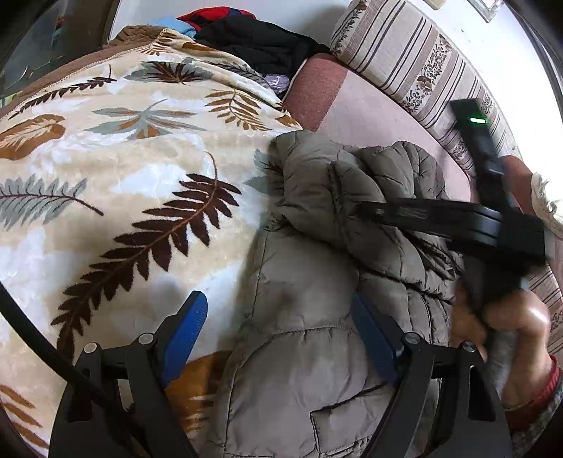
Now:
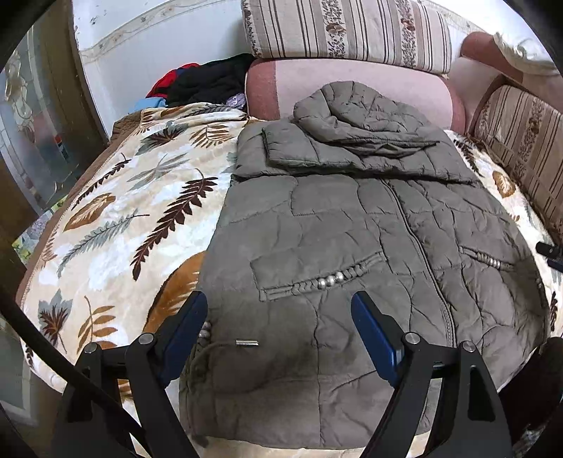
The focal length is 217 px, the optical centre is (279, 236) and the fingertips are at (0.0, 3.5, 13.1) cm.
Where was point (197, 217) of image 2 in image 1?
[196, 267]
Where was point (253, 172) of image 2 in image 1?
[314, 230]
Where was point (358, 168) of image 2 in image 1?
[420, 287]
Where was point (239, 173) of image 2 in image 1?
[292, 219]
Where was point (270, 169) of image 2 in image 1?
[338, 240]
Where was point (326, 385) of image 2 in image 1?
out of view
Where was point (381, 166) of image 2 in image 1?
[434, 290]
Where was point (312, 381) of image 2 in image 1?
out of view
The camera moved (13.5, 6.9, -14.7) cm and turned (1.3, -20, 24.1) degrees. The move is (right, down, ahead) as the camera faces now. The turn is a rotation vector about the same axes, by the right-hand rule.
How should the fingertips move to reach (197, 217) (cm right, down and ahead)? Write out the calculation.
Same point in image 1: (196, 267)
Lens distortion: small
Corrected for the turn = (196, 267) rotated by (-1.3, 20, -24.1) degrees = (293, 284)
Parallax in x = 293 - 197 = 96 px
Pixels from centre = 293 - 279 = 14 px
Depth = (focal length * move right - pixels from centre * move ahead) / parallax = (217 * 13.5 - 14 * (-14.7)) / 96 = (2929.5 - (-205.8)) / 96 = 3135.3 / 96 = 32.7 cm
Right of the camera: about -13.0 cm
Down from the camera: about -2.9 cm
From the fingertips = (right, down, depth) - fingertips = (-13.0, -2.9, 32.7) - (0.0, 3.5, 13.1) = (-13.0, -6.4, 19.6) cm
Between the fingers? no
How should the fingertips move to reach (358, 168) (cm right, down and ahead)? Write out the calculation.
Same point in image 1: (420, 287)
Lens distortion: too large to triangulate
Depth: about 30.3 cm
Right of the camera: about 12.0 cm
Down from the camera: about -10.3 cm
From the fingertips = (right, down, depth) - fingertips = (12.0, -10.3, 30.3) - (0.0, 3.5, 13.1) = (12.0, -13.8, 17.2) cm
Between the fingers? no
